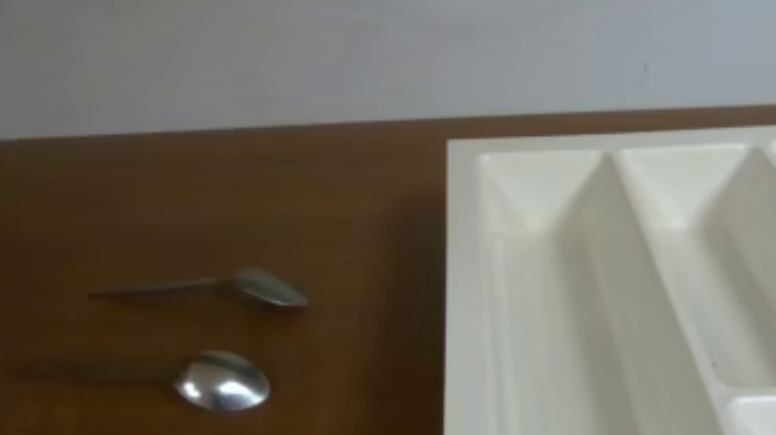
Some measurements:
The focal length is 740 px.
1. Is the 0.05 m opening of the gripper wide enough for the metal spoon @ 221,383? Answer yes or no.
Yes
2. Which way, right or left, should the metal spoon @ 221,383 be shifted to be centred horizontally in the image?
right
